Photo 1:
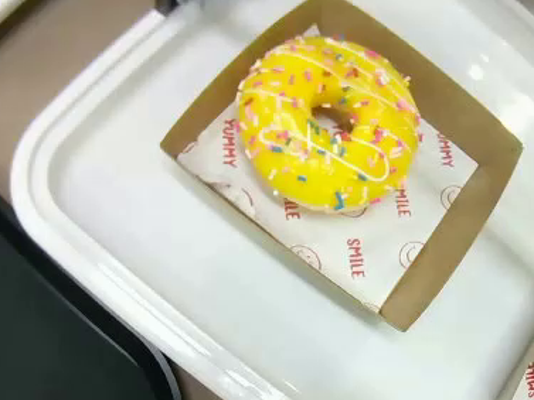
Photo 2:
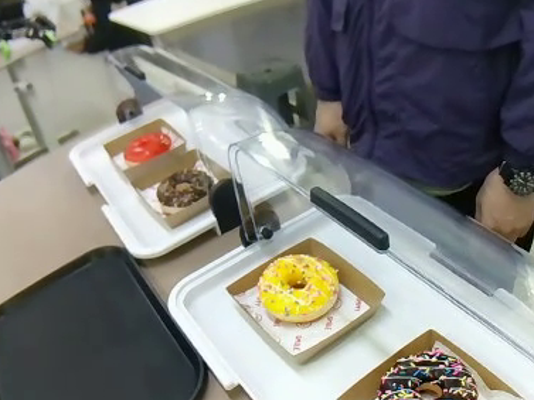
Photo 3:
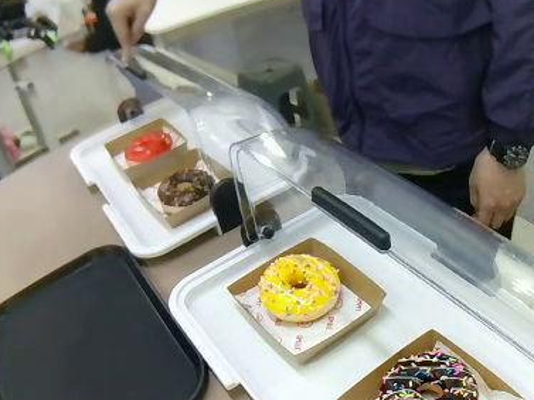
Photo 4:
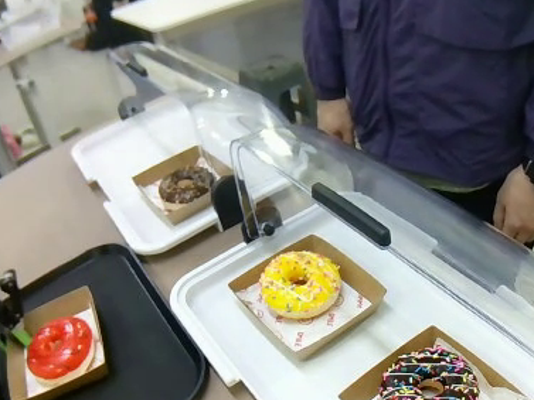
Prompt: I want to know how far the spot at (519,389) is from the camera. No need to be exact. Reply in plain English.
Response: It's roughly 42 centimeters from the lens.

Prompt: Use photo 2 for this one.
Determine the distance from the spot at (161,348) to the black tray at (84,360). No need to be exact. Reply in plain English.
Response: Best guess: 11 centimeters.

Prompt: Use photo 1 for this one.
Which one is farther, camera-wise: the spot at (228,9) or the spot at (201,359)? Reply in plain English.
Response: Probably the spot at (228,9).

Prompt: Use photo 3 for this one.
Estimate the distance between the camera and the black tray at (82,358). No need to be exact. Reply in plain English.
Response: About 60 centimeters from the camera.

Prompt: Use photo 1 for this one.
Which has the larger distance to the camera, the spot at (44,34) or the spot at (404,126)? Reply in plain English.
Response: It would be the spot at (44,34).

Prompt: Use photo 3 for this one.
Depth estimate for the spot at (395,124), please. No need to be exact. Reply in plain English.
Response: Looks like 70 centimeters.

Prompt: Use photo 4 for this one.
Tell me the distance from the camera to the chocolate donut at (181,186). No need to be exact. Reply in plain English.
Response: Looks like 81 centimeters.

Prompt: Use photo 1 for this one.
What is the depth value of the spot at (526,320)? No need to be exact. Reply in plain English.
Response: 26 centimeters.

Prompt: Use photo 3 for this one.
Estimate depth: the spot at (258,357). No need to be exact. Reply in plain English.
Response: 54 centimeters or so.

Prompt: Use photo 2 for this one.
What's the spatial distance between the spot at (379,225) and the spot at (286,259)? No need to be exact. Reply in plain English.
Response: Around 20 centimeters, point to point.

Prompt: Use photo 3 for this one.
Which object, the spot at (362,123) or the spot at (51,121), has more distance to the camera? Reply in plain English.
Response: That would be the spot at (51,121).

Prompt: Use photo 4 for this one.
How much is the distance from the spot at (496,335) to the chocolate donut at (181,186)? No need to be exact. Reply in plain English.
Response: Best guess: 52 centimeters.

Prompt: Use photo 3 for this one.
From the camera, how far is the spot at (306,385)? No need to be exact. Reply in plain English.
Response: Maybe 50 centimeters.

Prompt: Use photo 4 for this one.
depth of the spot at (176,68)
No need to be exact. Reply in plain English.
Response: It's roughly 79 centimeters from the lens.

